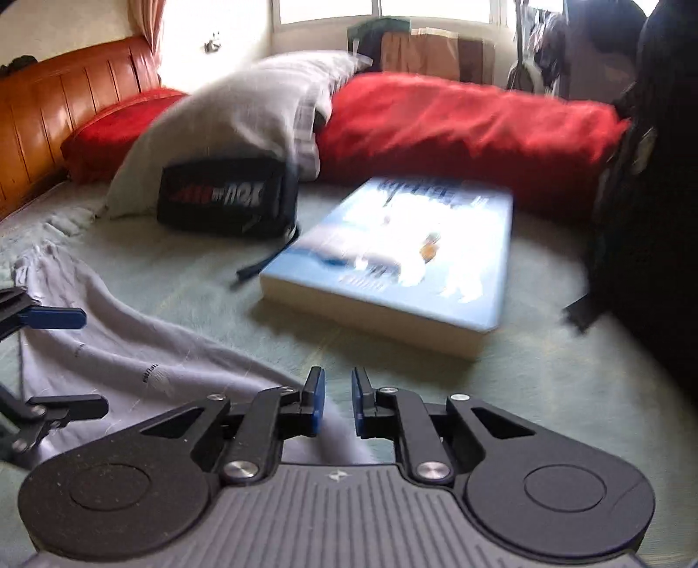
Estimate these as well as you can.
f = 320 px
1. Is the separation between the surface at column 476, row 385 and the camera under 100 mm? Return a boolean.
False
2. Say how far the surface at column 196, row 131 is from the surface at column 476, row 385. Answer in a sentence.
A straight line from the surface at column 196, row 131 to the surface at column 476, row 385 would be 464 mm long.
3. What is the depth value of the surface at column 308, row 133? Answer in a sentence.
The image puts the surface at column 308, row 133 at a depth of 378 mm.
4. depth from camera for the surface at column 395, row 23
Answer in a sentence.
The distance from the camera to the surface at column 395, row 23 is 1042 mm.
